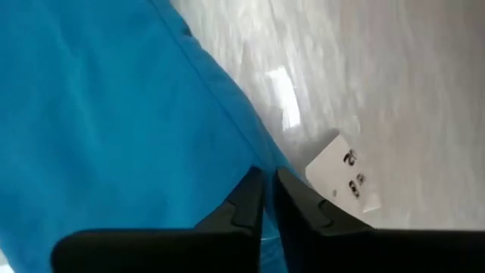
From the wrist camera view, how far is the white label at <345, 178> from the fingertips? roughly 5.4 centimeters
